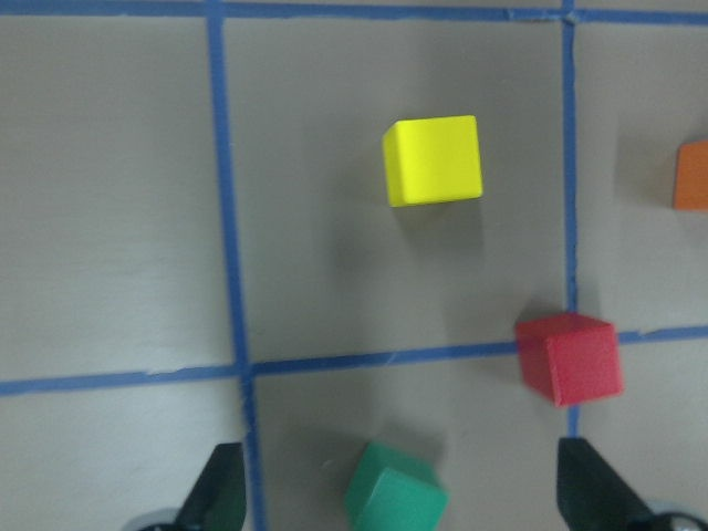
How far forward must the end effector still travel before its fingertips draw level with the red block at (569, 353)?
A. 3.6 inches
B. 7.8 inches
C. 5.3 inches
B
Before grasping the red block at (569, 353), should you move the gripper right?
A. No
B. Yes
B
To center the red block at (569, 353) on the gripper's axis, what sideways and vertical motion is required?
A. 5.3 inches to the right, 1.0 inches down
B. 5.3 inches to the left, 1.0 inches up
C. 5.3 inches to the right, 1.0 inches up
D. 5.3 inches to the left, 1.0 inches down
A
